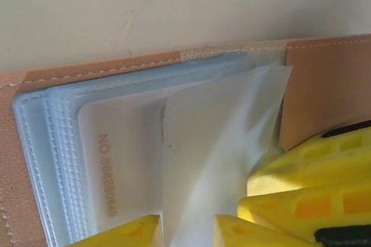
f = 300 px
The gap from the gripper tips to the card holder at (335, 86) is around 0.08 m.
